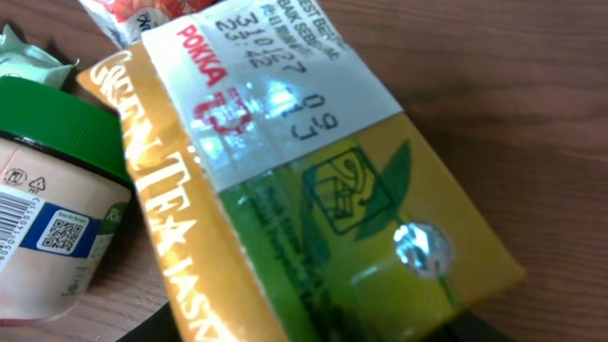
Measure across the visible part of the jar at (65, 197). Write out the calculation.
Physical span ≈ 8.8 cm
Edges: (65, 93), (65, 312)
Span in pixels = 312 - 93 = 219 px
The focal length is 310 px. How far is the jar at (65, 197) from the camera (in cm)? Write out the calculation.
Depth = focal length · physical span / span in pixels = 310 · 8.8 / 219 = 12.5 cm
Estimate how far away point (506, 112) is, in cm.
18.9
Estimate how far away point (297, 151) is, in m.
0.068
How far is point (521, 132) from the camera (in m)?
0.184
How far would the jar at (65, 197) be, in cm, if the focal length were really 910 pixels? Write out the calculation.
Depth = focal length · physical span / span in pixels = 910 · 8.8 / 219 = 36.6 cm
